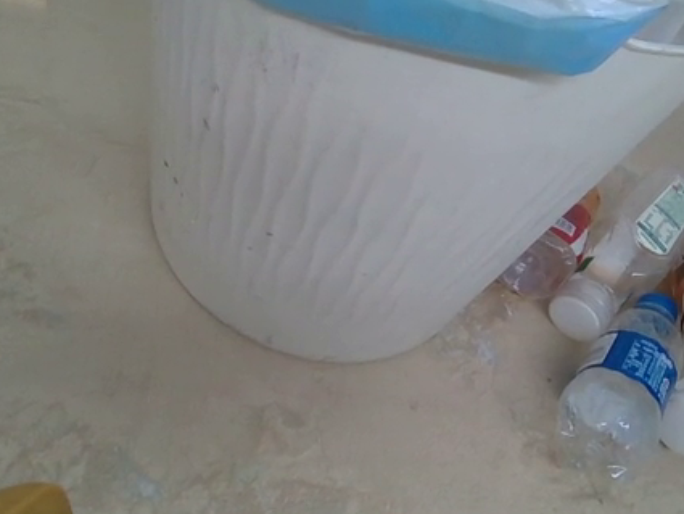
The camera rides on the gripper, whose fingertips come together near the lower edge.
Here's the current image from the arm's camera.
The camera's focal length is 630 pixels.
Identify whether the blue-capped bottle is left or right of the gripper in the image. Right.
How much more must the gripper move forward for its fingers to be level with the bin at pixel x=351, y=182? 15.4 centimetres.
Q: in the gripper's frame, how should the end effector translate to align with the bin? 1.1 centimetres to the left; 0.1 centimetres up.
What's the depth of the blue-capped bottle in this frame? 36.5 centimetres.
